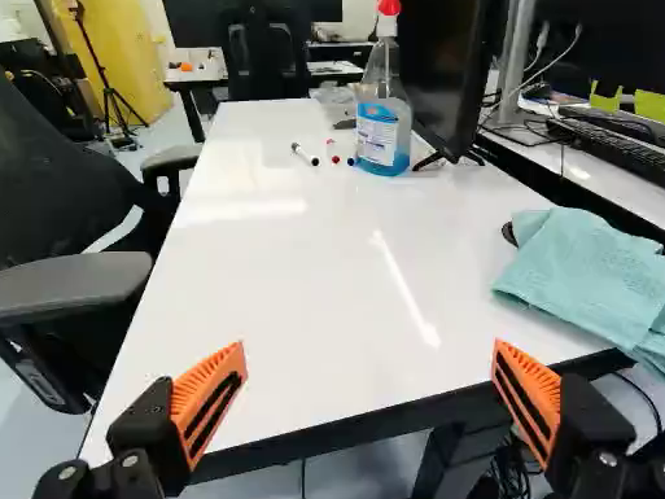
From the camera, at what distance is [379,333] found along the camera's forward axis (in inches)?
11.38

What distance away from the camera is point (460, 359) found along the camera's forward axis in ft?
0.843

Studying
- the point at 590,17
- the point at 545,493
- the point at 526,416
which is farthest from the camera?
the point at 545,493

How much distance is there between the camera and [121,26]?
10.947 ft

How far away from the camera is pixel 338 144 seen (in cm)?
77.2

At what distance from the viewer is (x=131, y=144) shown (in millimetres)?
3399

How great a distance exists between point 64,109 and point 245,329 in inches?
143.80

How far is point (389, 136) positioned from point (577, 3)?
527 mm

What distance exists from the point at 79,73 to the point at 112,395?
4.105 meters

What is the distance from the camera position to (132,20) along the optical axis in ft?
11.964

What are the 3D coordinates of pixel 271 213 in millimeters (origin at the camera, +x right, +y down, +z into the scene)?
(-93, -54, 506)

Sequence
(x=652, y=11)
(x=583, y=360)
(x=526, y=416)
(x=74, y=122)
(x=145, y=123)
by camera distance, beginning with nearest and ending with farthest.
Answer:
(x=526, y=416) < (x=583, y=360) < (x=652, y=11) < (x=74, y=122) < (x=145, y=123)

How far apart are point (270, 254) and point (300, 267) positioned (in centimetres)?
5.1

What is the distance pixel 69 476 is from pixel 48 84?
3605mm

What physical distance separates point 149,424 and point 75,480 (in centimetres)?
2.5

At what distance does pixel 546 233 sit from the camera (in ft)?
1.066

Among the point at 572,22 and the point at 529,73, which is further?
the point at 529,73

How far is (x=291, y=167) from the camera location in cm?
66.4

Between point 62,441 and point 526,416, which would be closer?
point 526,416

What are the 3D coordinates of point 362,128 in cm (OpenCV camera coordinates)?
(5.7, -22.0, 59.7)

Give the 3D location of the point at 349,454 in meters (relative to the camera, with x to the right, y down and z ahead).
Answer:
(0.047, 0.591, 0.835)

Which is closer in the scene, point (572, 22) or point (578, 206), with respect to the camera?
point (578, 206)

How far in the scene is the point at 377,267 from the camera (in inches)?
14.83
